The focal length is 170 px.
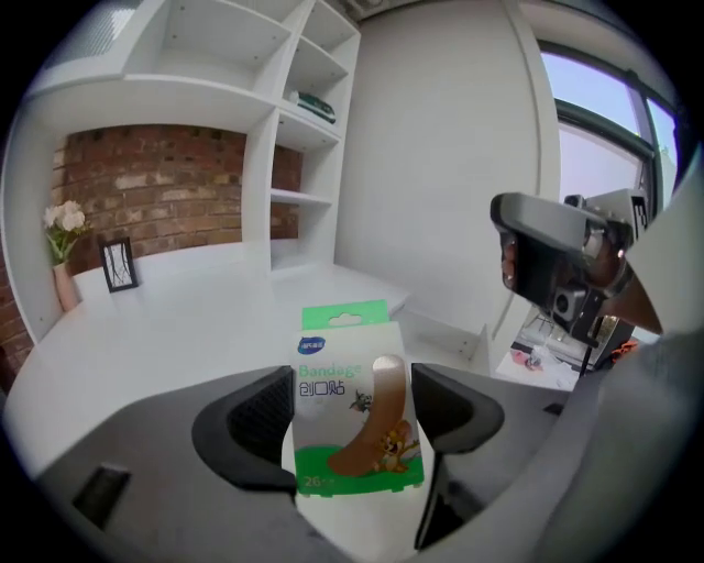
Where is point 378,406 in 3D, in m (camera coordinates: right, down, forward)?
(0.013, 0.064, 0.073)

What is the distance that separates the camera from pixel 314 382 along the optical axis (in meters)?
0.080

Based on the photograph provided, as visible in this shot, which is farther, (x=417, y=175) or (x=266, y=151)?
(x=417, y=175)

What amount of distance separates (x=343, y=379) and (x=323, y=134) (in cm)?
71.6

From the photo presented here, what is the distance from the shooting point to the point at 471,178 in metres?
0.570

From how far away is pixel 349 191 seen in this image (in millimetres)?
936

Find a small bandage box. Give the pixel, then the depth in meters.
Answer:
(354, 408), 0.072 meters

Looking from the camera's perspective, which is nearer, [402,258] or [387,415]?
[387,415]

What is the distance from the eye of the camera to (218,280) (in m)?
0.420

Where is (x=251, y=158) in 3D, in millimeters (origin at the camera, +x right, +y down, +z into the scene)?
(-350, -421, 439)

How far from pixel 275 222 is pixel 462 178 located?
0.908m

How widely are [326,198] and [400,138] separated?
0.558m

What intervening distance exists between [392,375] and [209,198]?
81.6 centimetres

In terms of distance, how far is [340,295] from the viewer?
1.424 feet

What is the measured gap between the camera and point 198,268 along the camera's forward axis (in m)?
0.482

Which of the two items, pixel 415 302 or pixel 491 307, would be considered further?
pixel 415 302

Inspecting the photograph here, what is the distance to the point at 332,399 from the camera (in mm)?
75

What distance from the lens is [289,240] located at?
2.532 feet
